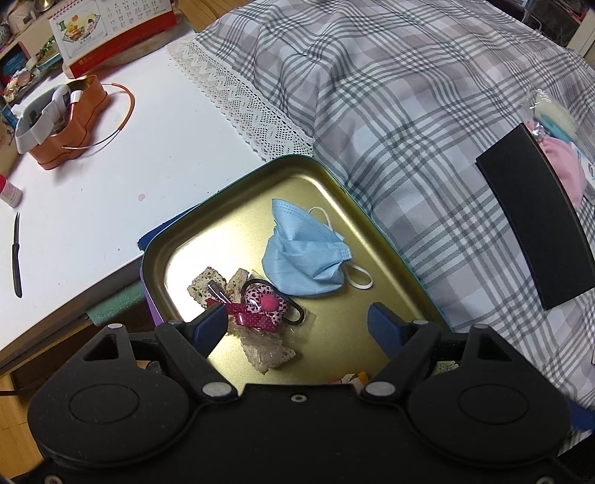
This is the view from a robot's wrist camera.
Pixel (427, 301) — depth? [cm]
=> 23 cm.
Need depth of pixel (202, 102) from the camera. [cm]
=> 36 cm.
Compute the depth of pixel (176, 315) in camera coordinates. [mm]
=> 240 mm.
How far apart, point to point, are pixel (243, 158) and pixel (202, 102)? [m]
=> 0.14 m.
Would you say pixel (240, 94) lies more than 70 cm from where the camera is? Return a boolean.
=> False
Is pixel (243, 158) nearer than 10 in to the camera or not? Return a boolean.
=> False
